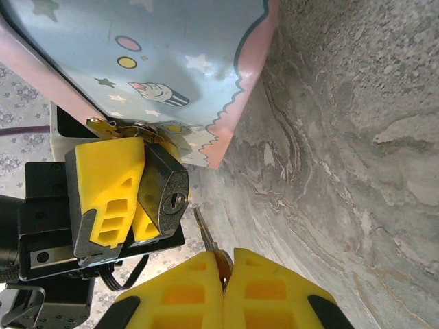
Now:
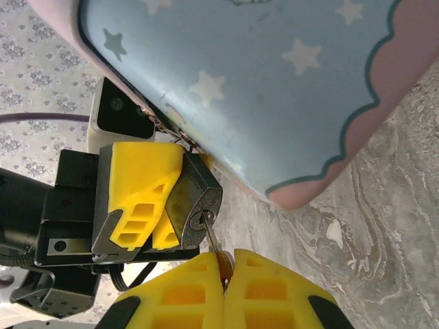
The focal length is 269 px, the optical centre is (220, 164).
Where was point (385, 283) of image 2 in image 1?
[303, 172]
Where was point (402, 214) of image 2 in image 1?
[298, 99]
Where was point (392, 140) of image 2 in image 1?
[279, 40]
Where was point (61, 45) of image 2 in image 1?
[16, 81]
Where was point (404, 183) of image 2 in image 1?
[293, 71]
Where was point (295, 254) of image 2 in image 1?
[252, 200]
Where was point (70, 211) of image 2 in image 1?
moved
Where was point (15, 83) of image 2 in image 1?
out of view
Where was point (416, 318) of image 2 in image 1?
[324, 185]
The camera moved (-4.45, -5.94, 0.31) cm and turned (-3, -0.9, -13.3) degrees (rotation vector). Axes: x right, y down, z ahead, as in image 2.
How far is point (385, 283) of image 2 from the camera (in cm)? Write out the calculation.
Same point in image 1: (303, 172)
Lens distortion: small
Corrected for the turn = (303, 172) rotated by (3, 0.9, 13.3) degrees = (305, 177)
Disparity in y = 177 - 283 = -106 px
Pixels from centre = 177 - 164 = 13 px
Depth = (focal length * move down - pixels from centre * move ahead) / disparity = (269 * (-5.94) - 13 * 0.31) / (-106) = (-1597.86 - 4.03) / (-106) = -1601.89 / (-106) = 15.1 cm
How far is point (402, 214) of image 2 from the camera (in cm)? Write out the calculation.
Same point in image 1: (298, 99)
Lens distortion: small
Corrected for the turn = (298, 99) rotated by (3, 0.9, 13.3) degrees = (318, 104)
Disparity in y = 104 - 214 = -110 px
Pixels from centre = 104 - 164 = -60 px
Depth = (focal length * move down - pixels from centre * move ahead) / disparity = (269 * (-5.94) - (-60) * 0.31) / (-110) = (-1597.86 - (-18.6)) / (-110) = -1579.26 / (-110) = 14.4 cm
